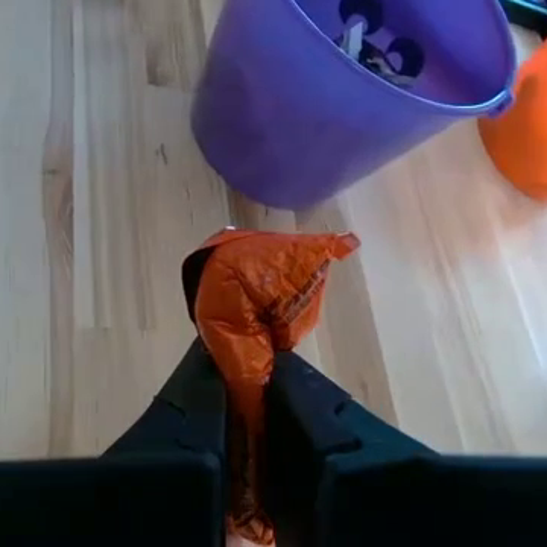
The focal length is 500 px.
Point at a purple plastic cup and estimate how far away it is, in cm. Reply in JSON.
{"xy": [301, 120], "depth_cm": 22.5}
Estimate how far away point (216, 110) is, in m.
0.265
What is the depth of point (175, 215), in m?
0.272
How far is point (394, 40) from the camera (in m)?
0.294
